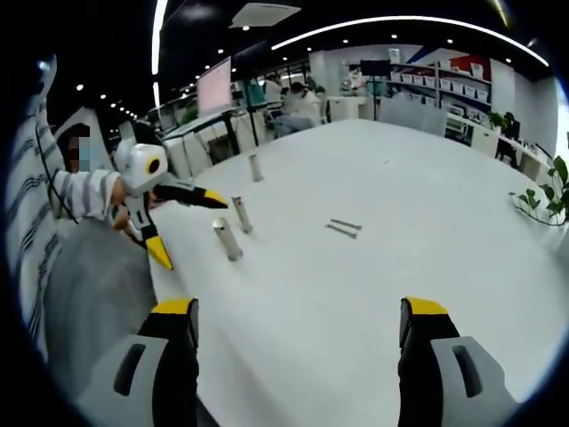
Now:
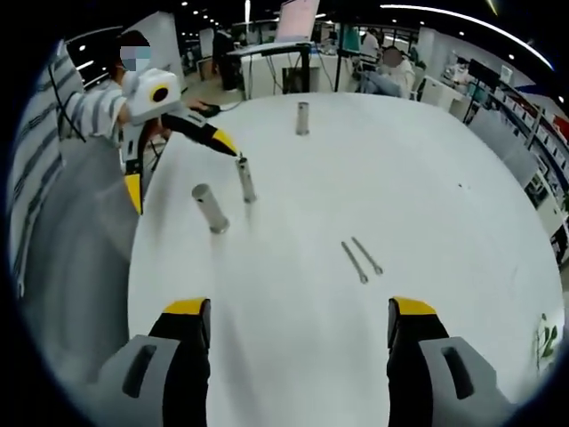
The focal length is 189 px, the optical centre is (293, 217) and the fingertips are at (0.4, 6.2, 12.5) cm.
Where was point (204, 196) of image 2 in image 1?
[225, 224]
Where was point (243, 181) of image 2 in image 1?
[240, 216]
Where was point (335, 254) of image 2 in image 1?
[325, 233]
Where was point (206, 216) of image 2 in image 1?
[225, 247]
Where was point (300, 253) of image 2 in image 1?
[304, 242]
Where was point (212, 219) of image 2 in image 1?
[229, 249]
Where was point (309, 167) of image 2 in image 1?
[278, 197]
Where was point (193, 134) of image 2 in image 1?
[185, 199]
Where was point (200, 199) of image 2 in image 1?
[222, 227]
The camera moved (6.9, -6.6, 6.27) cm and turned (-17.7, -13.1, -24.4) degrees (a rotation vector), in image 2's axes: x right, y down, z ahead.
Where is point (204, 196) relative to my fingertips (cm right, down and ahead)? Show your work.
In image 1: (225, 224)
Lens distortion: small
Corrected for the turn = (225, 224) rotated by (17.7, 13.1, 24.4) degrees = (283, 147)
Disparity in x = 283 - 204 = 79 px
Pixels from centre = 283 - 293 = -10 px
Depth = (focal length * move right - pixels from centre * move ahead) / disparity = (189 * 6.9 - (-10) * 6.27) / 79 = (1304.1 - (-62.7)) / 79 = 1366.8 / 79 = 17.3 cm
Right of the camera ~ -8.9 cm
Down from the camera ~ -2.2 cm
From the fingertips = (right, down, depth) - fingertips = (-8.9, -2.2, 17.3) - (0.4, 6.2, 12.5) = (-9.3, -8.4, 4.8) cm
Between the fingers? no
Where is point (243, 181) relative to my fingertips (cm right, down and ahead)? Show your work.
In image 1: (240, 216)
Lens distortion: small
Corrected for the turn = (240, 216) rotated by (17.7, 13.1, 24.4) degrees = (300, 144)
Disparity in x = 300 - 243 = 57 px
Pixels from centre = 300 - 293 = 7 px
Depth = (focal length * move right - pixels from centre * move ahead) / disparity = (189 * 6.9 - 7 * 6.27) / 57 = (1304.1 - 43.89) / 57 = 1260.21 / 57 = 22.1 cm
Right of the camera ~ -6.1 cm
Down from the camera ~ -4.4 cm
From the fingertips = (right, down, depth) - fingertips = (-6.1, -4.4, 22.1) - (0.4, 6.2, 12.5) = (-6.5, -10.6, 9.6) cm
Between the fingers? no
